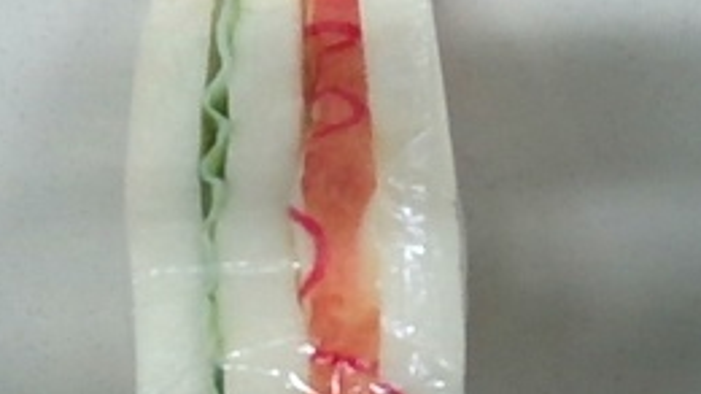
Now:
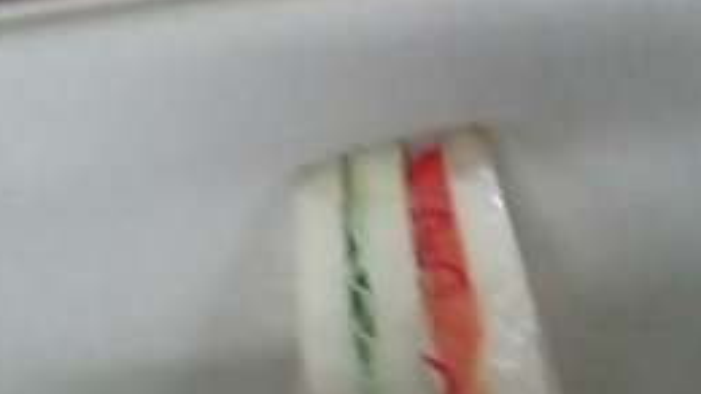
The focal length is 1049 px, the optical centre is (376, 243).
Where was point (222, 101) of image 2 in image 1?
out of view
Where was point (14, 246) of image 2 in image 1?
out of view
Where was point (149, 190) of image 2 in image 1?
out of view
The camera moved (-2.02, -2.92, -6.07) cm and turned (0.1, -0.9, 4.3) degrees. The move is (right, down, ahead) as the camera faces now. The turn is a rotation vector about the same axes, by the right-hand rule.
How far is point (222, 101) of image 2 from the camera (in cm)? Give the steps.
Same point in image 1: out of view, so can't triangulate
Depth ≈ 25.0 cm
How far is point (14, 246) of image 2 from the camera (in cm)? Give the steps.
Same point in image 1: out of view, so can't triangulate
Depth ≈ 26.2 cm
